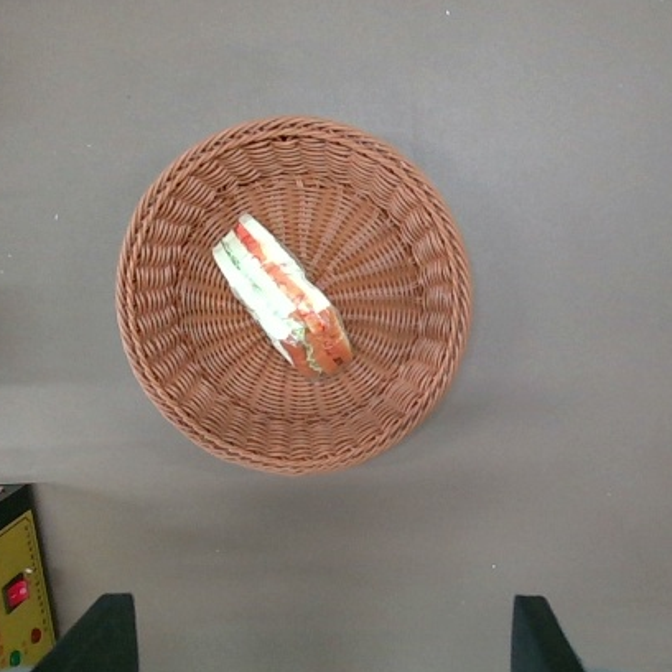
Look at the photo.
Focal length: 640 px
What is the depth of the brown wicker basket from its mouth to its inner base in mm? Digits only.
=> 45
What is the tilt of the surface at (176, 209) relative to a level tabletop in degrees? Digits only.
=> 62
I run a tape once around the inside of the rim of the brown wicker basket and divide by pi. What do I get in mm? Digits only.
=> 274
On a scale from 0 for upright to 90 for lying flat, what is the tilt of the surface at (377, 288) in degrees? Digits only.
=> 88
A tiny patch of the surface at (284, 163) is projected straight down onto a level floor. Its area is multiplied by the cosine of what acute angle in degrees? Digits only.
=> 56
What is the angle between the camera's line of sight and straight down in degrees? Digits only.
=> 8
